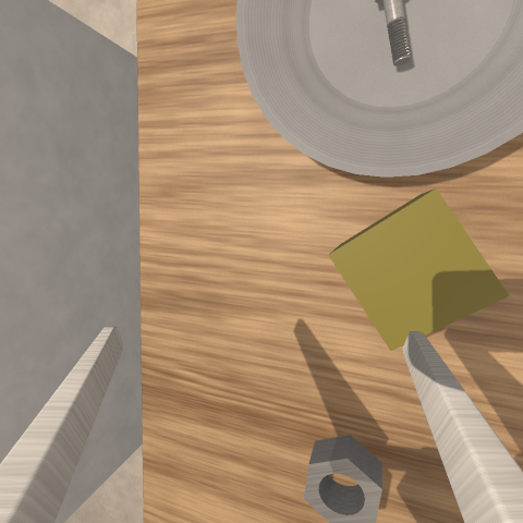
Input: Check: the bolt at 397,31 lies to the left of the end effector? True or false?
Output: False
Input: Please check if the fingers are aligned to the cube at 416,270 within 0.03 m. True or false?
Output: False
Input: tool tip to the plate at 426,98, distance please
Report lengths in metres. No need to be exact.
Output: 0.14
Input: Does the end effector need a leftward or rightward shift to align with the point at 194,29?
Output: left
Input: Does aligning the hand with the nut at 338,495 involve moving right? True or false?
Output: True
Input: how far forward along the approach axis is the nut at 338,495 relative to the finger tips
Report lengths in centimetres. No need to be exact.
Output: 1
